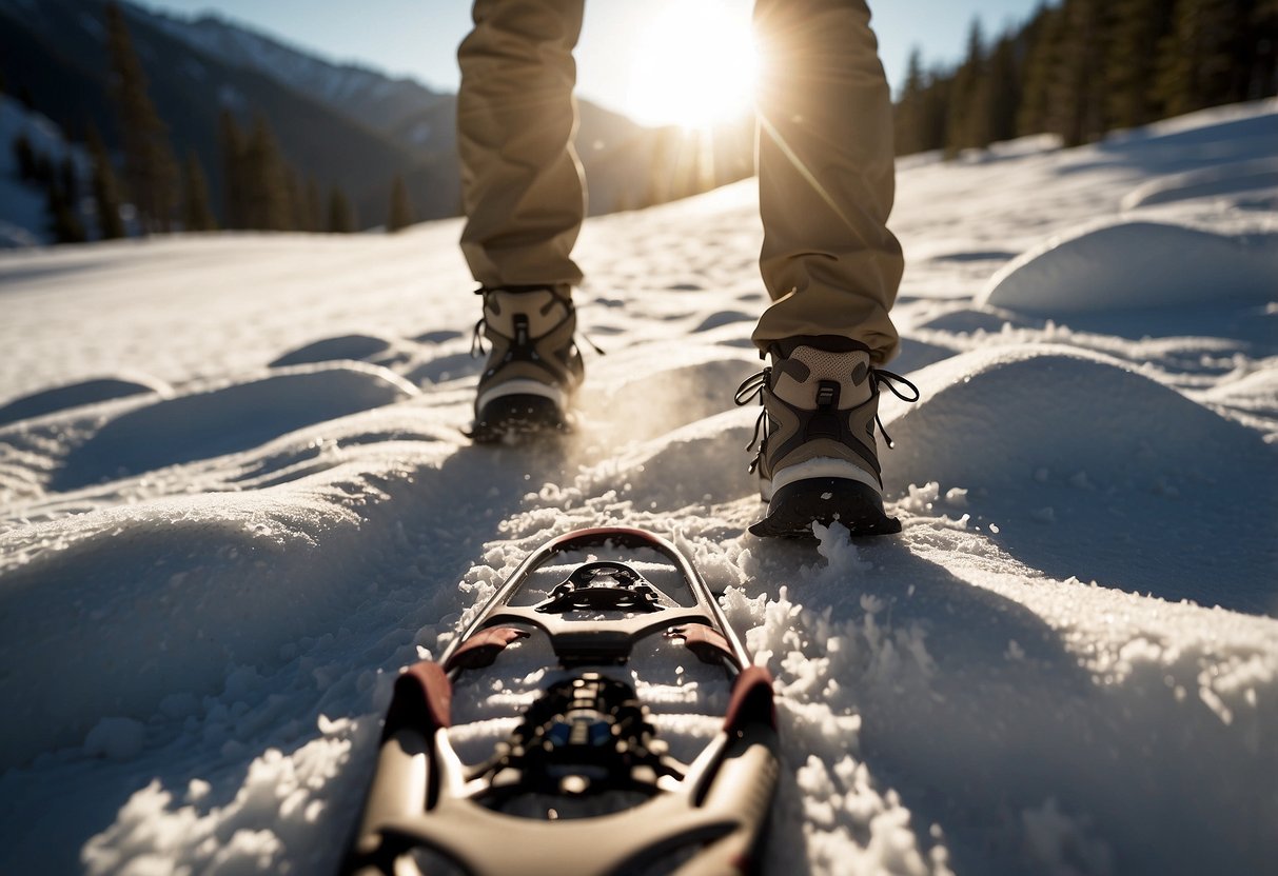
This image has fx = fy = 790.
the hiking boot near column 821, row 438 width, estimated: 10.8 centimetres.
